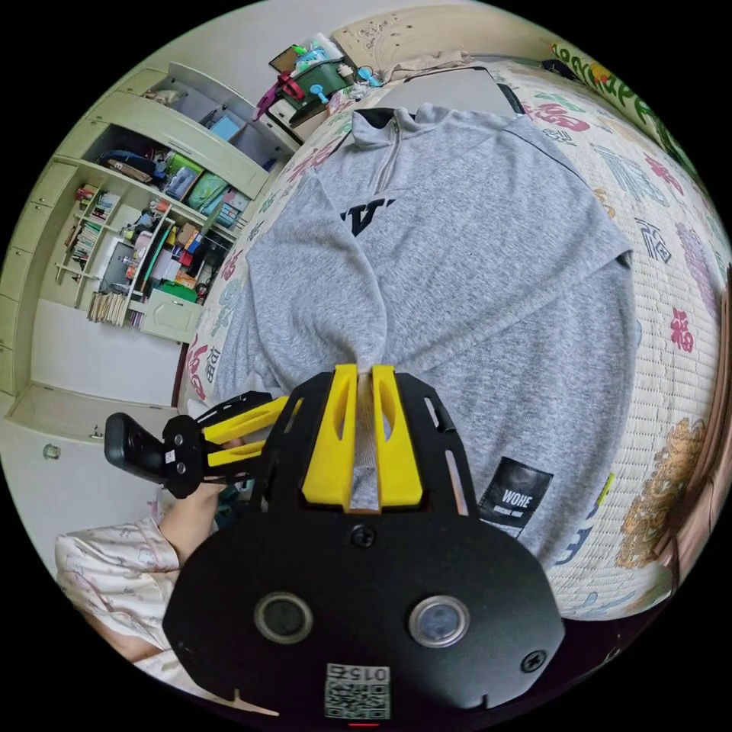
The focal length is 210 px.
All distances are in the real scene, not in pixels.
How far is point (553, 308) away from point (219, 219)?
3.554 metres

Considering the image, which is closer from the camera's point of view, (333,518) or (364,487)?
(333,518)

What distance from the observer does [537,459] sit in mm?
175

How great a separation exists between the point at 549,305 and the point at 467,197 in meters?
0.219

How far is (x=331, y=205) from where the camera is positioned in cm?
42.4

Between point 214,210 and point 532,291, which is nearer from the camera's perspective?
point 532,291

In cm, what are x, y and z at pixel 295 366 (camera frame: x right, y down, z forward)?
(-11.3, -1.0, 33.0)

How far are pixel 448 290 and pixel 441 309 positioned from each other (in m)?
0.027

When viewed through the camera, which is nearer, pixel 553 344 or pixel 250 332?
pixel 553 344

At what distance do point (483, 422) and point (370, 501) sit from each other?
0.564 ft

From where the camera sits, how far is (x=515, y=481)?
180 mm

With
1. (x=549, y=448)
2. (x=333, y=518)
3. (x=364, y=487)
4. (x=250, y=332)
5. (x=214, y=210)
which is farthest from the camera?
(x=214, y=210)

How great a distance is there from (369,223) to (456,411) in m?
0.367

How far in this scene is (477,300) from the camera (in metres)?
0.233

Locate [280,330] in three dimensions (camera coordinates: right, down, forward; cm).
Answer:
(-16.2, -7.9, 38.1)

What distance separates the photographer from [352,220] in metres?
0.382

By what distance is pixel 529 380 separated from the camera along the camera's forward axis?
196mm

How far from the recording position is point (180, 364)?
2.808m

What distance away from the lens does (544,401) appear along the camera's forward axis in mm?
183

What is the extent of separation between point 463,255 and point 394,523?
1.007ft

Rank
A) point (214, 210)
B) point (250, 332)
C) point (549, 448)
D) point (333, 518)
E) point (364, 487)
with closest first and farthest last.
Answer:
1. point (333, 518)
2. point (549, 448)
3. point (364, 487)
4. point (250, 332)
5. point (214, 210)

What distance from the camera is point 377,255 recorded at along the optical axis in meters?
0.320

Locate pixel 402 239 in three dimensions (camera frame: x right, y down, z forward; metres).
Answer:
(0.056, -0.210, 0.301)
